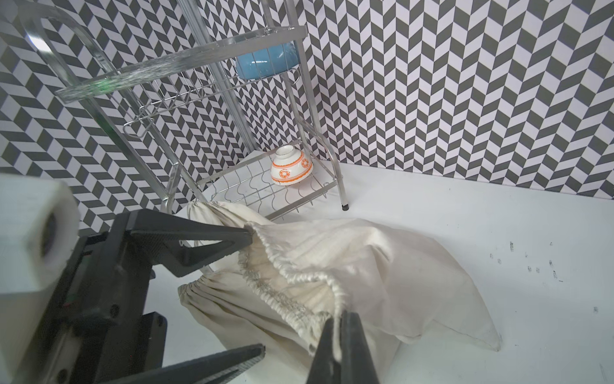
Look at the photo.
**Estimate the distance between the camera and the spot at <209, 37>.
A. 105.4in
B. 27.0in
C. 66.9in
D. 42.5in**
B.

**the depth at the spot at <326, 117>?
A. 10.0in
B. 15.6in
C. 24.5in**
C.

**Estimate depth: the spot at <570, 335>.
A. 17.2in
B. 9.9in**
B.

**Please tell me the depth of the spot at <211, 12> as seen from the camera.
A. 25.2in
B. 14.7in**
A.

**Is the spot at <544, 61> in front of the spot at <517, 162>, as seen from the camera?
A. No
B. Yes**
B.

